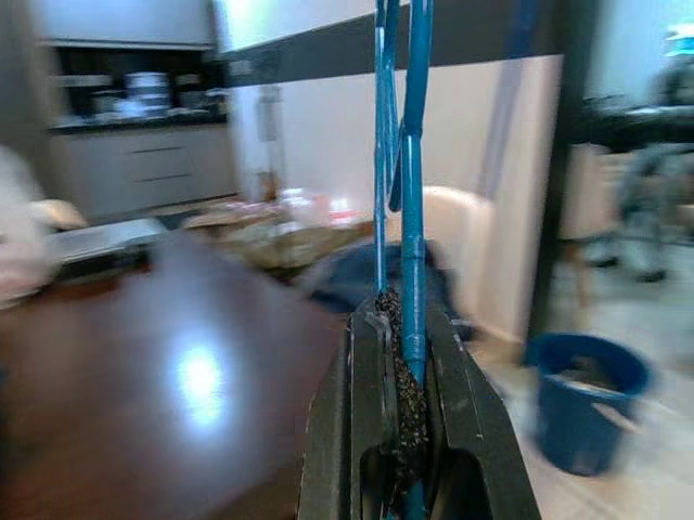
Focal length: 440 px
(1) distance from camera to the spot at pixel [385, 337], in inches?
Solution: approximately 3.4 in
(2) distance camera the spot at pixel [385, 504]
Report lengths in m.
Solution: approximately 0.072 m
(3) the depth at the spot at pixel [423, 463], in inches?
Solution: approximately 2.8 in
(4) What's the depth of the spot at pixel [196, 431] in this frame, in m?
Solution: approximately 0.395 m
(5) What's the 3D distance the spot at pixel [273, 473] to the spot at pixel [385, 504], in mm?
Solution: approximately 315 mm
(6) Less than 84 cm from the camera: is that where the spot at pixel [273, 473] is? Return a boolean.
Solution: true
